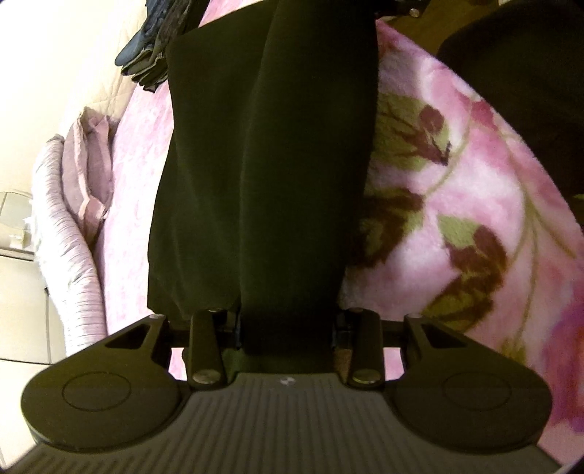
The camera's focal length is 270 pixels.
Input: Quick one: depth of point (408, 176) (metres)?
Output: Point (408, 176) sits about 0.157 metres away.
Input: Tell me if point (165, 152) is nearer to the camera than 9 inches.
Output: No
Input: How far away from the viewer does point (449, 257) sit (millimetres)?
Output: It's 139 millimetres away.
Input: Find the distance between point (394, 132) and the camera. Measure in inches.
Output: About 6.5 inches from the camera.
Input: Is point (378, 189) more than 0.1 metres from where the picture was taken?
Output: Yes
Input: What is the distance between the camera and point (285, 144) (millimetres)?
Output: Roughly 121 millimetres from the viewpoint.
